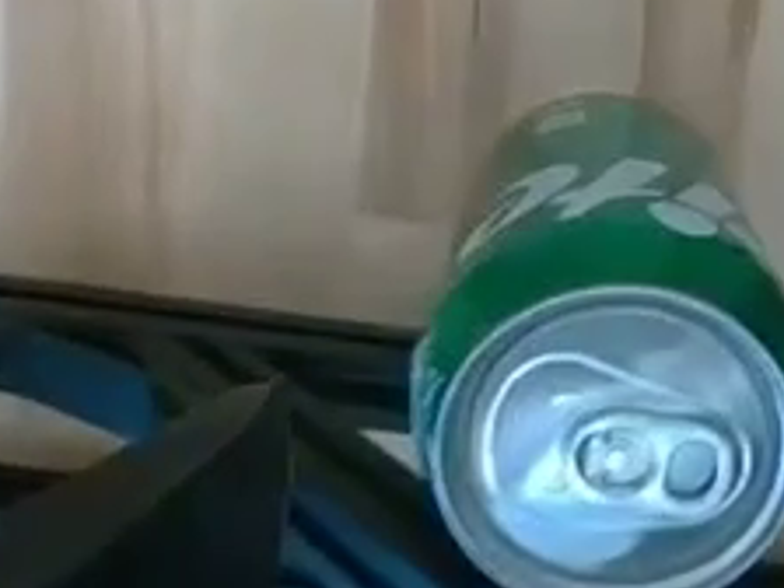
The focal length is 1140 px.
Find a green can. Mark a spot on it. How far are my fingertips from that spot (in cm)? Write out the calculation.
Where the fingertips would meet: at (664, 432), depth ≈ 11.0 cm
Green can: at (617, 407), depth ≈ 16.2 cm
Forward = object depth − fingertip depth = 16.2 − 11.0 = 5.2 cm
Right of the fingertips ≈ -0.2 cm
Down from the fingertips ≈ 0.6 cm
Distance = √(forward² + right² + down²) = √(5.2² + (-0.2)² + 0.6²) = 5.2 cm
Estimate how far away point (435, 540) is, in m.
0.19
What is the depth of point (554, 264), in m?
0.17
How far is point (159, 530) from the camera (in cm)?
7.8
